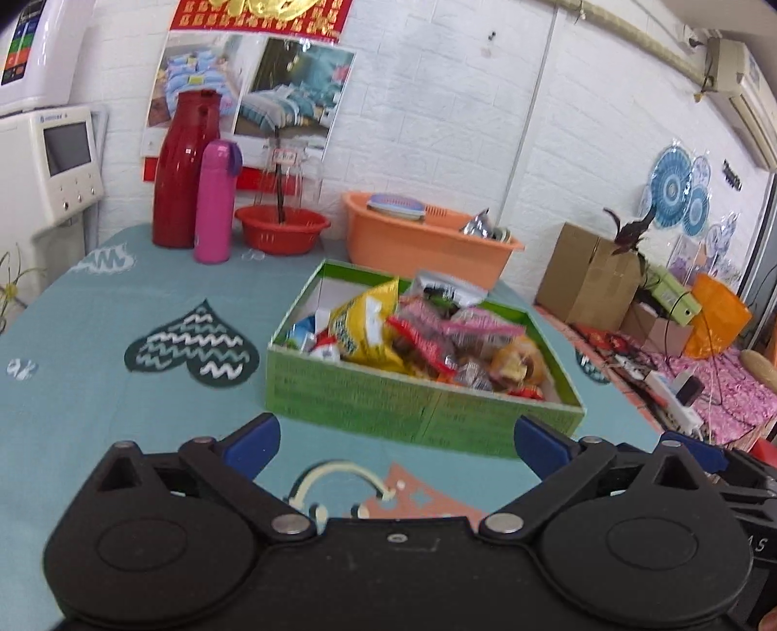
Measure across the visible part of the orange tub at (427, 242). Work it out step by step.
True size ≈ 29.2 cm
Opposite edges: (345, 227), (508, 258)
Size in the image = √((508 - 345)² + (258 - 227)²) = 166 px
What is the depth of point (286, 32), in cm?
49.5
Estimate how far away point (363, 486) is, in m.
0.25
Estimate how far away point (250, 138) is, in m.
0.59
